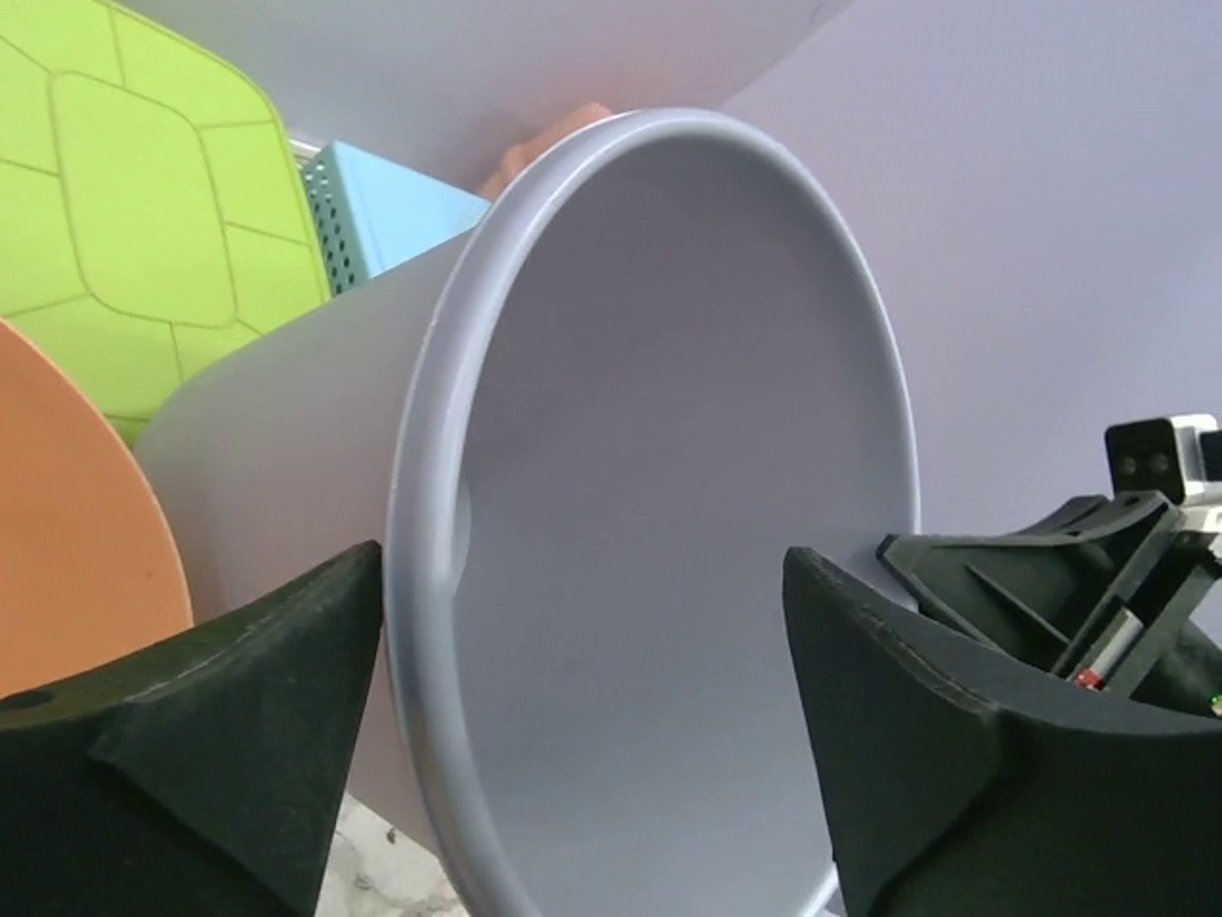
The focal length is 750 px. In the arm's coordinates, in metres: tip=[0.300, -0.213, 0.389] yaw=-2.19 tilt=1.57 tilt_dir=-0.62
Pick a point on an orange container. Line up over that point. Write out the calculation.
Orange container: pixel (90, 568)
Where the gripper would land: (30, 817)
Offset right in the picture ≈ -0.047 m (measured parallel to the ground, though from here the point appears right of the landing spot)
Offset up in the picture ≈ 0.039 m
Picture right, in the arm's axes = (cos(yaw), sin(yaw)) = (cos(-2.19), sin(-2.19)) = (-0.580, -0.814)
Picture up, in the arm's axes = (-sin(yaw), cos(yaw)) = (0.814, -0.580)
Move = offset right × picture right + offset up × picture up = -0.047 × (-0.580, -0.814) + 0.039 × (0.814, -0.580) = (0.059, 0.016) m
New position = tip + move = (0.300, -0.213) + (0.059, 0.016) = (0.359, -0.197) m
Length of the move = √(0.059² + 0.016²) = 0.061 m
Lined up to begin with (within 0.02 m)? 0.061 ≥ 0.02, so no
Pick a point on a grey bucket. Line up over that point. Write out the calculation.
Grey bucket: pixel (587, 415)
Where the gripper would land: (30, 817)
Offset right in the picture ≈ 0.075 m
Offset up in the picture ≈ 0.138 m
Picture right, in the arm's axes = (cos(yaw), sin(yaw)) = (cos(-2.19), sin(-2.19)) = (-0.580, -0.814)
Picture up, in the arm's axes = (-sin(yaw), cos(yaw)) = (0.814, -0.580)
Move = offset right × picture right + offset up × picture up = 0.075 × (-0.580, -0.814) + 0.138 × (0.814, -0.580) = (0.069, -0.141) m
New position = tip + move = (0.300, -0.213) + (0.069, -0.141) = (0.369, -0.354) m
Length of the move = √(0.069² + (-0.141)²) = 0.157 m
Lined up to begin with (within 0.02 m)? 0.157 ≥ 0.02, so no
